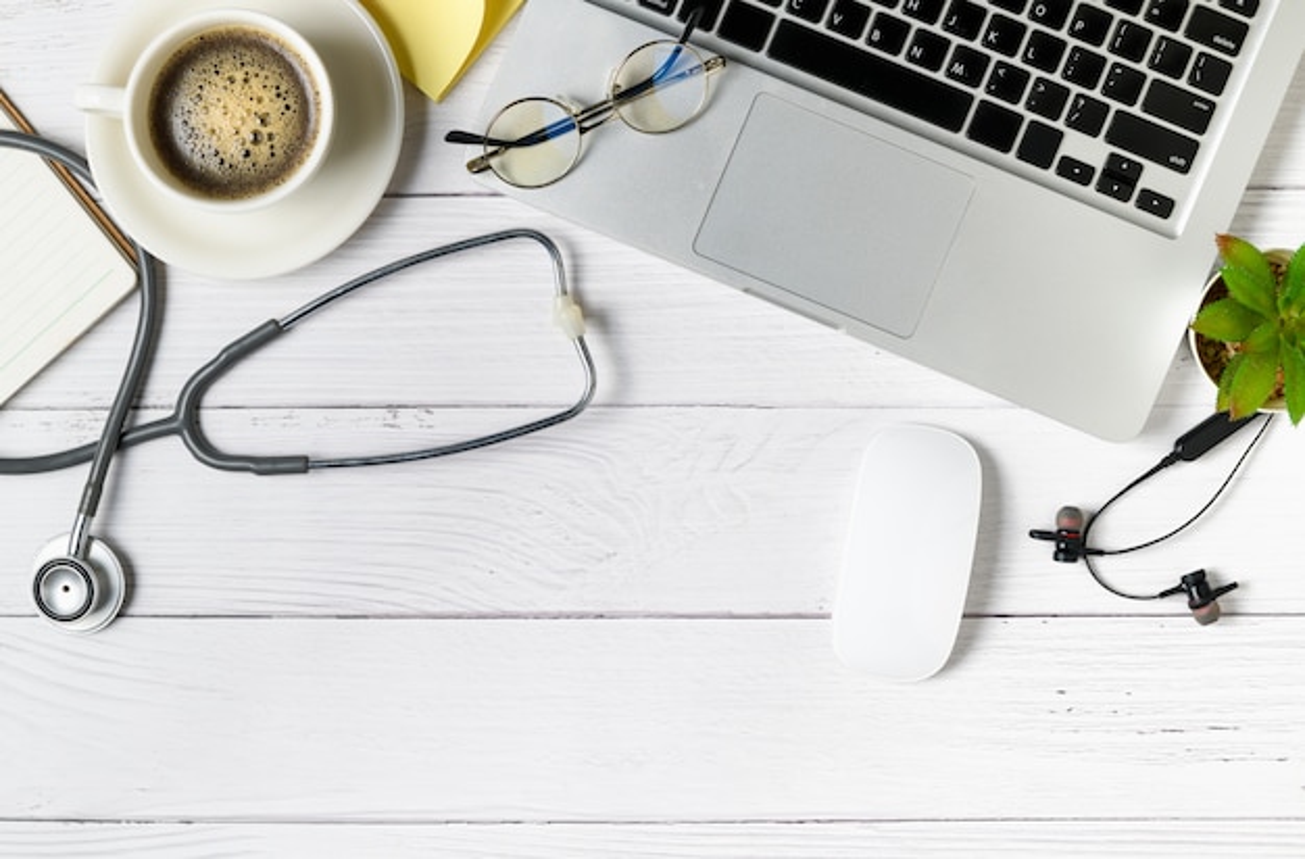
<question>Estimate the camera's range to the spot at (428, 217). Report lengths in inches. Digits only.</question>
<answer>32.8</answer>
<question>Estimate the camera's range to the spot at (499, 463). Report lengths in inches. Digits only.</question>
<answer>33.1</answer>
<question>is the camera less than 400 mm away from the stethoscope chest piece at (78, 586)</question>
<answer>no</answer>
